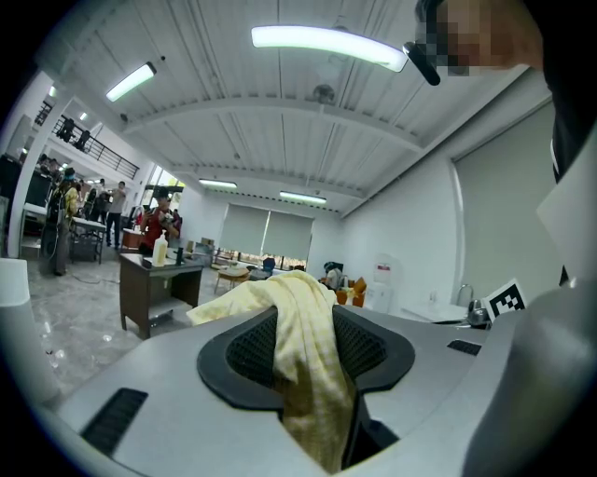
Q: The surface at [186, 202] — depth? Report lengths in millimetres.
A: Its depth is about 4199 millimetres.
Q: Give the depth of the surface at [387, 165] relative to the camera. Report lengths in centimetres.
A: About 213.6 centimetres from the camera.
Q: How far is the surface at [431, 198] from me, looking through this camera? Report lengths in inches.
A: Approximately 56.2 inches.
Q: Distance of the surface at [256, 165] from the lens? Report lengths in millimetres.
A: That's 2934 millimetres.
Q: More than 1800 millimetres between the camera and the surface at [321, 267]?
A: yes
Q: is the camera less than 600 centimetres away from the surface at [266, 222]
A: yes
